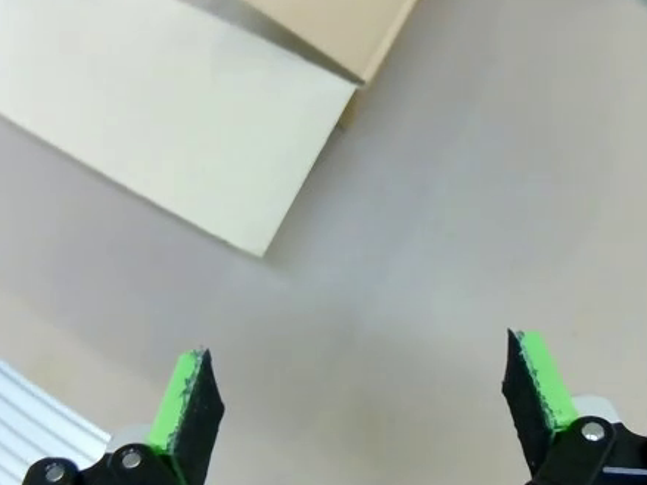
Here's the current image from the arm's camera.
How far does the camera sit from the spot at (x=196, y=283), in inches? The depth is 16.4 inches.
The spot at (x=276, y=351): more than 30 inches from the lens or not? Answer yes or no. No
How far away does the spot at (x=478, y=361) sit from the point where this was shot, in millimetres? 417 millimetres from the camera.
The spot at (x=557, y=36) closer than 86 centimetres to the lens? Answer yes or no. Yes
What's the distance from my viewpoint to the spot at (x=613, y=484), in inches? It's about 3.5 inches away.
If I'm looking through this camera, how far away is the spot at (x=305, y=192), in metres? Looks like 0.421 metres.
